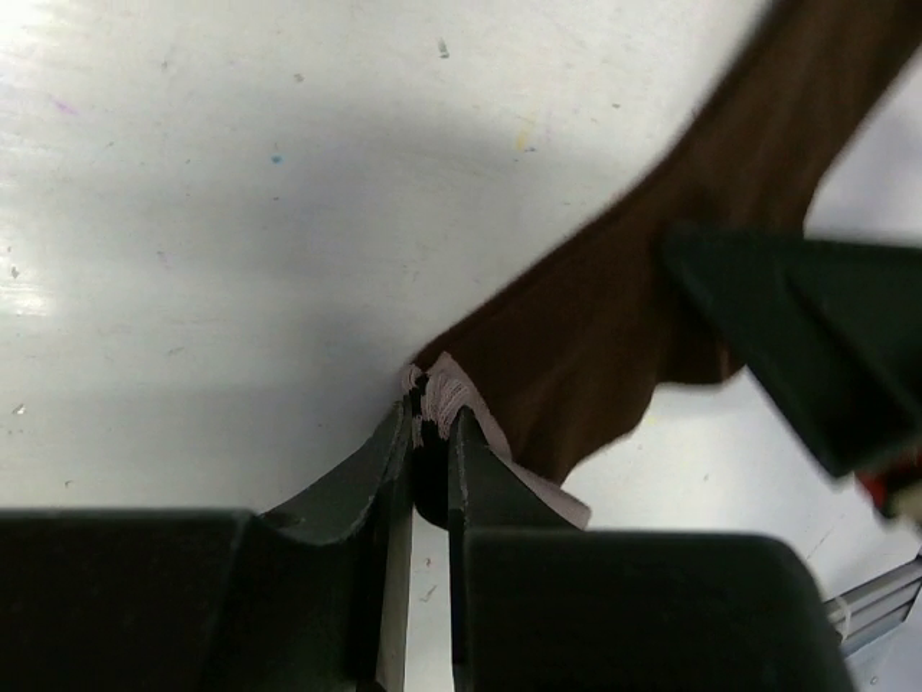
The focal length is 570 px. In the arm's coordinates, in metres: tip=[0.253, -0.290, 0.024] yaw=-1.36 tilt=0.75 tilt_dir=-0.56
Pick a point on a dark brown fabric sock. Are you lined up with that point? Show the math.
Dark brown fabric sock: pixel (568, 353)
Going straight down, the gripper lands at: (436, 416)
Offset right in the picture ≈ 0.055 m
Offset up in the picture ≈ 0.004 m
Picture right, in the arm's axes = (cos(yaw), sin(yaw)) = (cos(-1.36), sin(-1.36)) = (0.209, -0.978)
Picture up, in the arm's axes = (-sin(yaw), cos(yaw)) = (0.978, 0.209)
Move = offset right × picture right + offset up × picture up = 0.055 × (0.209, -0.978) + 0.004 × (0.978, 0.209) = (0.015, -0.053) m
Goal = tip + move = (0.253, -0.290) + (0.015, -0.053) = (0.268, -0.343) m
Length of the move = √(0.015² + (-0.053)²) = 0.055 m
Lined up (within 0.02 m)? 0.055 ≥ 0.02, so no
